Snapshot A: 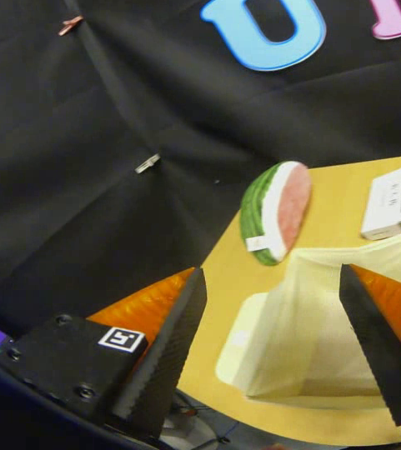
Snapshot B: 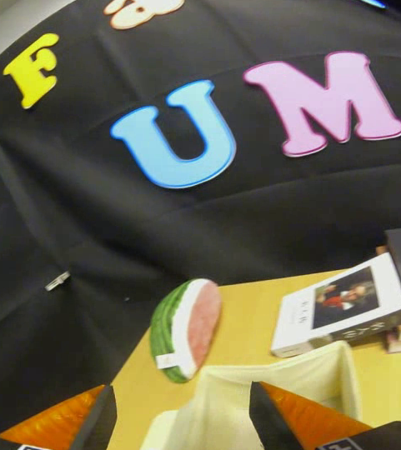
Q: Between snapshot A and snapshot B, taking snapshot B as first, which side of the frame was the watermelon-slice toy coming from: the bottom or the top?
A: the bottom
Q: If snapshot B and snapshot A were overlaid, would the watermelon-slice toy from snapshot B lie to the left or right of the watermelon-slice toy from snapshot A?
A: left
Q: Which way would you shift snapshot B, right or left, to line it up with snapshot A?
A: right
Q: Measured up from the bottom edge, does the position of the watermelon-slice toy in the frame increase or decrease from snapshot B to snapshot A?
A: increase
